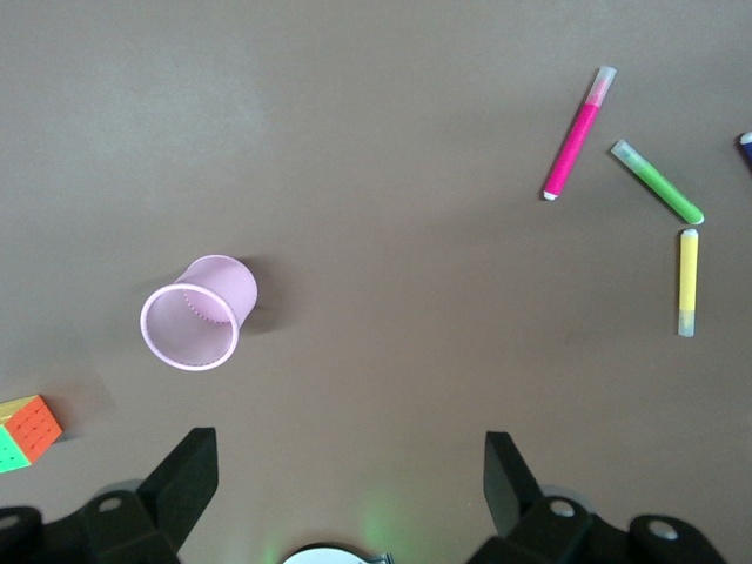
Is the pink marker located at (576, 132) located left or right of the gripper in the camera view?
right
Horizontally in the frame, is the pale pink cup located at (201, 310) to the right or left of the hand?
left
